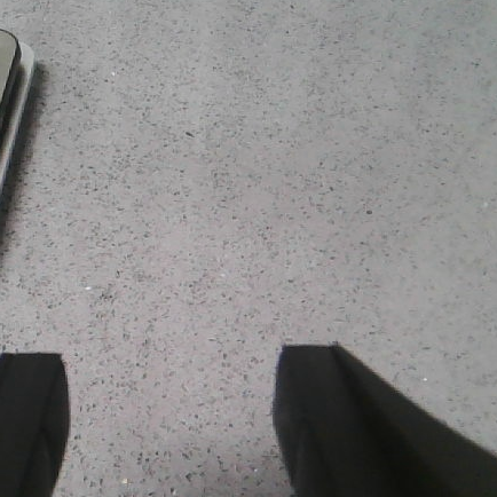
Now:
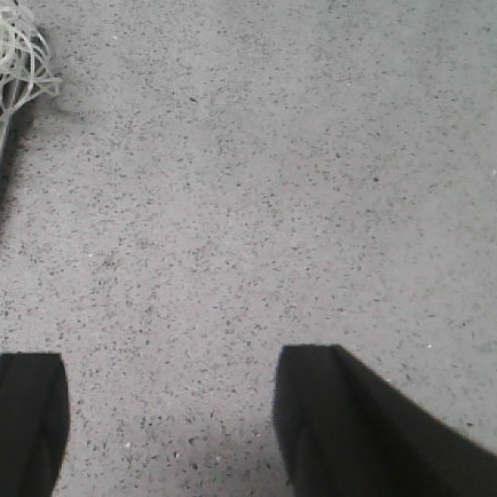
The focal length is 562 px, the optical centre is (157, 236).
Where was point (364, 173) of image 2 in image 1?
[358, 206]
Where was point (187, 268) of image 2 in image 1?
[183, 301]
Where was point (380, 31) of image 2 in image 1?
[371, 67]
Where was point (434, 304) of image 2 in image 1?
[429, 336]
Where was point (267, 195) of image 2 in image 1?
[262, 227]
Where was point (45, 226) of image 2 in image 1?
[43, 259]
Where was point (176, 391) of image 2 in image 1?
[173, 425]
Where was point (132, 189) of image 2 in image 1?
[129, 222]
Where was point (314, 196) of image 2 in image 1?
[308, 229]
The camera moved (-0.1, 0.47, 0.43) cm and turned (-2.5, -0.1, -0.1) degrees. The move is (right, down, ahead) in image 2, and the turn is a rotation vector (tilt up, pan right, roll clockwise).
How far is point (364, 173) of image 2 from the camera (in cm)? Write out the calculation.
In image 1: (358, 206)
Lens distortion: small
Without the rotation = (358, 206) rotated by (2.5, 0.1, 0.1) degrees = (360, 182)
Shift in y = 182 - 173 = 9 px, too small to triangulate
Depth by eye ~ 35.0 cm
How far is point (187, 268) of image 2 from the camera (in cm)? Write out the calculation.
In image 1: (183, 301)
Lens distortion: small
Without the rotation = (183, 301) rotated by (2.5, 0.1, 0.1) degrees = (184, 276)
Shift in y = 276 - 268 = 8 px, too small to triangulate
Depth by eye ~ 31.3 cm
